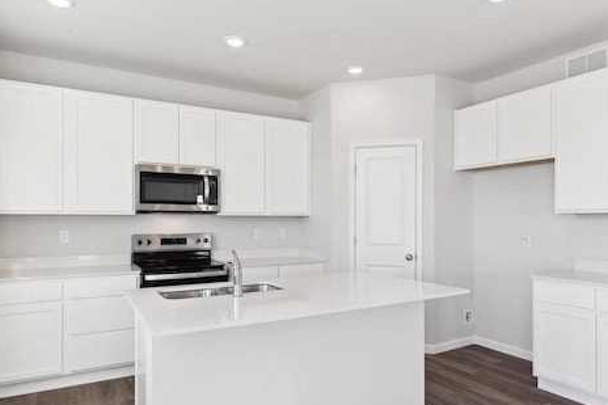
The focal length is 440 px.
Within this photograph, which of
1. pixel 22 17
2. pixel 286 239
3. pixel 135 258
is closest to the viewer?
pixel 22 17

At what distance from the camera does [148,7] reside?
2.99 meters

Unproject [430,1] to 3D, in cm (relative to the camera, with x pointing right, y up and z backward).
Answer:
(81, 128, -291)

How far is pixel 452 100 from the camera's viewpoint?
4.42 m

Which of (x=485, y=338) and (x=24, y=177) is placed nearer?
(x=24, y=177)

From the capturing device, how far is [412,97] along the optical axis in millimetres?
4356

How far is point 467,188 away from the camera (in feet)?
14.8

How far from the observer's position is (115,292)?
3513mm

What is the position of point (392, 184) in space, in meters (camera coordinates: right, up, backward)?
(0.88, 0.18, -4.38)

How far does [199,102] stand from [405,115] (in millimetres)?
2083

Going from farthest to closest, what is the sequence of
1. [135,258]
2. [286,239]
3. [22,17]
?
[286,239], [135,258], [22,17]

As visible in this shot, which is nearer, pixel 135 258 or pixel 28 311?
pixel 28 311

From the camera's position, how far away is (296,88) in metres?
4.75

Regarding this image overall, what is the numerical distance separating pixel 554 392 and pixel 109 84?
4.53 m

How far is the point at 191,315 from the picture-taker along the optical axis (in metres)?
1.88

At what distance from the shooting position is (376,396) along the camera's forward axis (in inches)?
100

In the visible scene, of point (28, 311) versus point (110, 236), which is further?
point (110, 236)

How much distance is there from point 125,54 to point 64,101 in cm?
62

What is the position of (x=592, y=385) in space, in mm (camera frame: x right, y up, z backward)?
(1965, -1248, -2891)

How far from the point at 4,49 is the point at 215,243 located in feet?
7.94

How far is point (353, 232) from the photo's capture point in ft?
14.6

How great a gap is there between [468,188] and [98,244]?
363 cm

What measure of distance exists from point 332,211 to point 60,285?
2.49 metres
